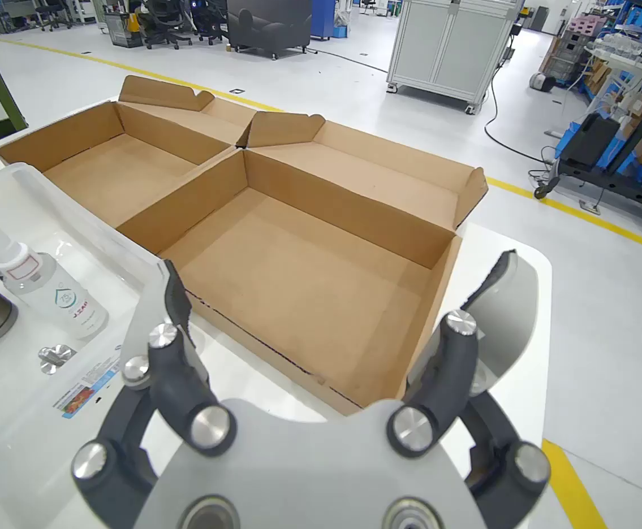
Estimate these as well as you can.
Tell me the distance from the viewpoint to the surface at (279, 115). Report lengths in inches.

16.8

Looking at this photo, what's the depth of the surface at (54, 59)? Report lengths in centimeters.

266.1

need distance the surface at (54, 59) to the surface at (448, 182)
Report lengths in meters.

4.523

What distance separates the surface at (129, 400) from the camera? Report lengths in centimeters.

8.0

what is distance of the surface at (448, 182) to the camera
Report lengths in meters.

0.476

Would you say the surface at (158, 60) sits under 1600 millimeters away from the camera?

no

